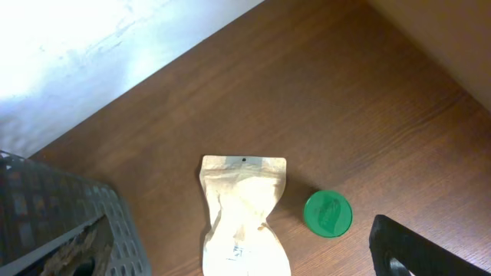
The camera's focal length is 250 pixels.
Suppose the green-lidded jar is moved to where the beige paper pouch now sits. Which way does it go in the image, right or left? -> left
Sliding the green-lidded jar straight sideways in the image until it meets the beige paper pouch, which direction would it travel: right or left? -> left
